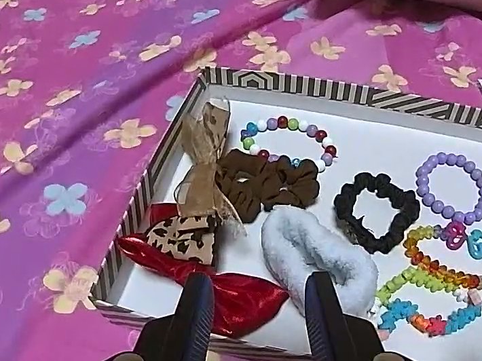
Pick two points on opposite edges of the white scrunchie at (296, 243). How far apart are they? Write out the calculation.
Physical size ≈ 7.5 cm
Edges: (261, 233), (371, 307)
Apparent size = √((371 - 261)² + (307 - 233)²) = 133 px
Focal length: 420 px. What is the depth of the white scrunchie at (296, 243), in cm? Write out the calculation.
Depth = focal length × physical size / apparent size = 420 × 7.5 / 133 = 23.7 cm
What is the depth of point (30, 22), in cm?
50.5
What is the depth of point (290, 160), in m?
0.303
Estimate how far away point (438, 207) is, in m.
0.296
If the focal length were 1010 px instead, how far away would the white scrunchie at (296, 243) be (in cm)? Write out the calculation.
Depth = focal length × physical size / apparent size = 1010 × 7.5 / 133 = 57.0 cm
